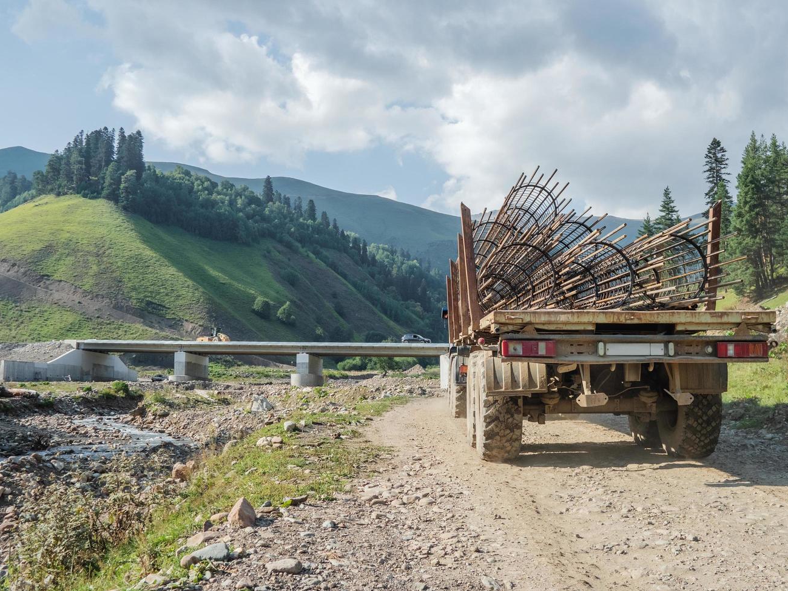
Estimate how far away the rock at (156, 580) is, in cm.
397.1
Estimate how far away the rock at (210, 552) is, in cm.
419.9
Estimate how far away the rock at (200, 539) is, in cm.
474.6
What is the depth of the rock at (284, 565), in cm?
390.4
